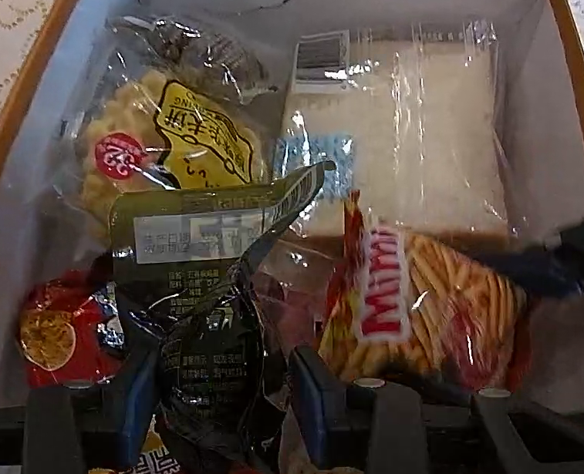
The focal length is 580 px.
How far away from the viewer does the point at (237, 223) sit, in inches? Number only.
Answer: 6.2
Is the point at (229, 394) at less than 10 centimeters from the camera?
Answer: nope
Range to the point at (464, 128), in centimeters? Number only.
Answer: 25.4
